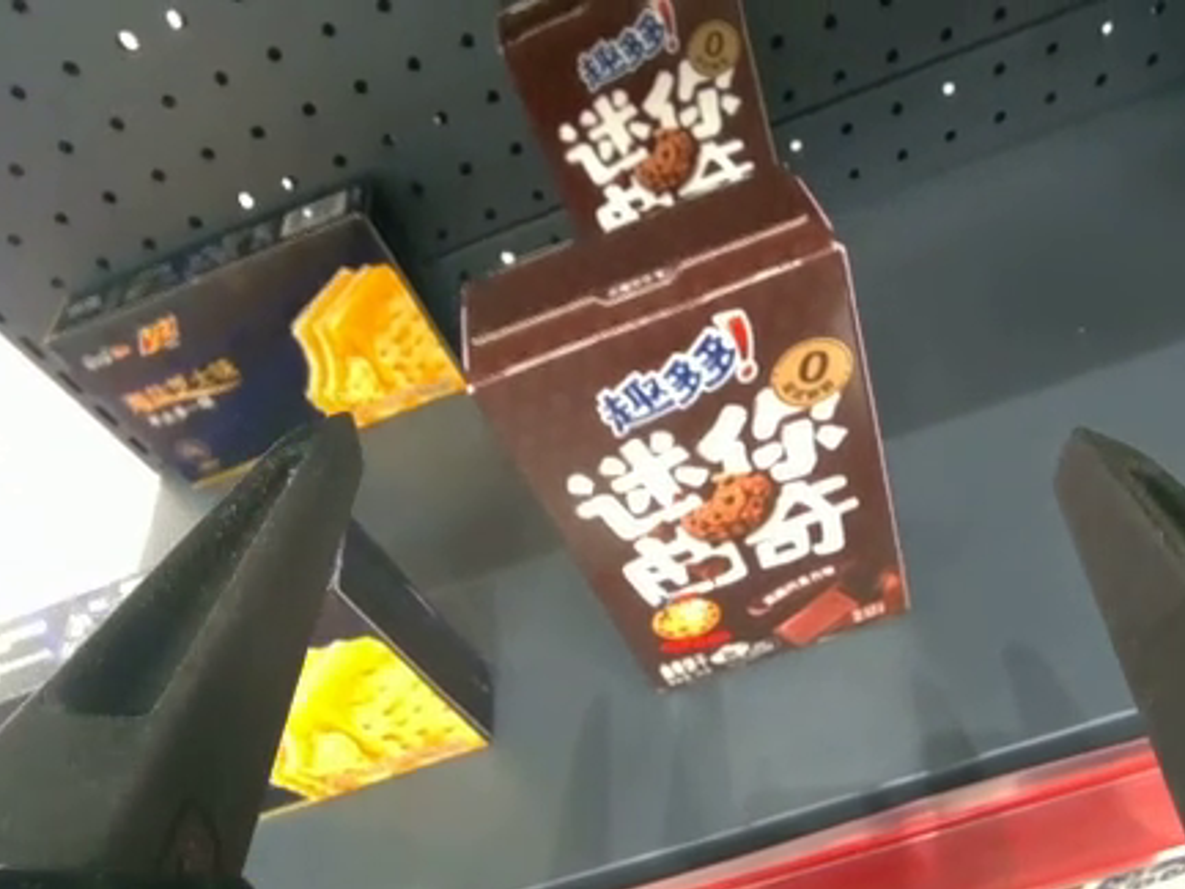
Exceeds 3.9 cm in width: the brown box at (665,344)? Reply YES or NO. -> YES
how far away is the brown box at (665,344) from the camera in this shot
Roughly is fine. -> That's 20 cm.
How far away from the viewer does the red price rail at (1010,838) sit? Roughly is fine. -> I'd say 27 cm.
